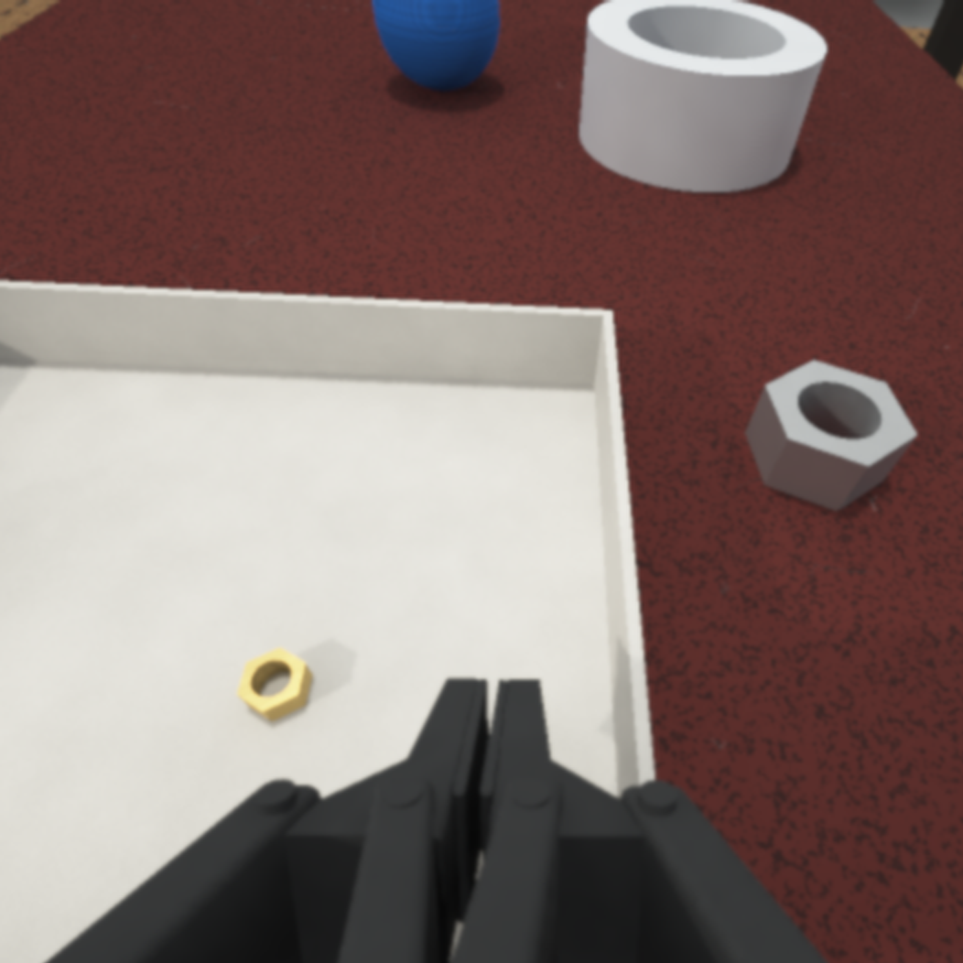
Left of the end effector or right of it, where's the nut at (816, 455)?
Right.
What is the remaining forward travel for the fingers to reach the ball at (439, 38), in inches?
11 in.
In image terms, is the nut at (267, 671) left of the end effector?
Yes.
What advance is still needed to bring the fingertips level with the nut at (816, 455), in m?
0.08 m.
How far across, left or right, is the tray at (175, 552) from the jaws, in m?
Left 0.09 m.
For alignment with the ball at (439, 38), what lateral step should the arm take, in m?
Left 0.05 m.
